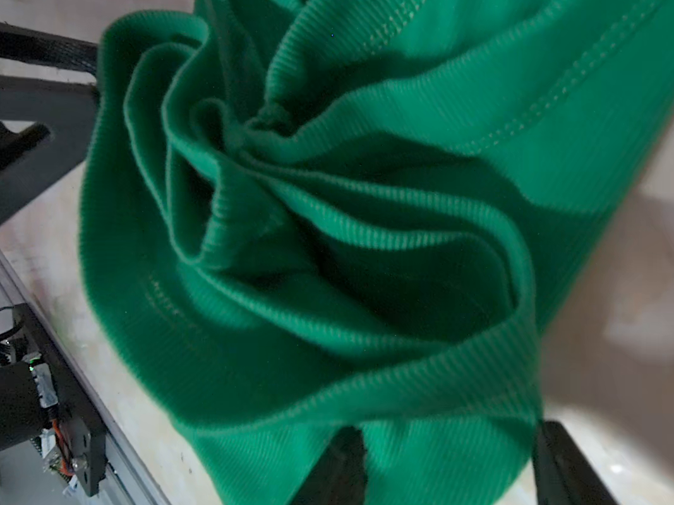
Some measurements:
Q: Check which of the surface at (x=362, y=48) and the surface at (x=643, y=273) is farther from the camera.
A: the surface at (x=362, y=48)
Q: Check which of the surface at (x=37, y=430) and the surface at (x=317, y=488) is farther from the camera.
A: the surface at (x=37, y=430)
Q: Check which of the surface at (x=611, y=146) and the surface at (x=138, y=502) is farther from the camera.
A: the surface at (x=138, y=502)
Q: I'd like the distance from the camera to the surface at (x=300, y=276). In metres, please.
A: 0.119 meters
